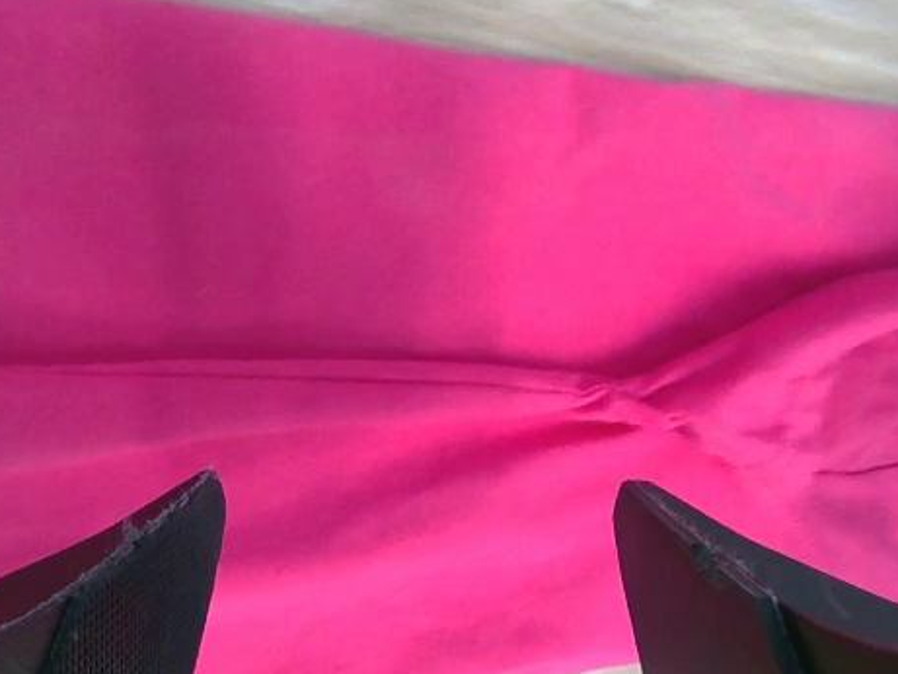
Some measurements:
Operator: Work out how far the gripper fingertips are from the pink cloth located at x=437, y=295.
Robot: 6.1 centimeters.
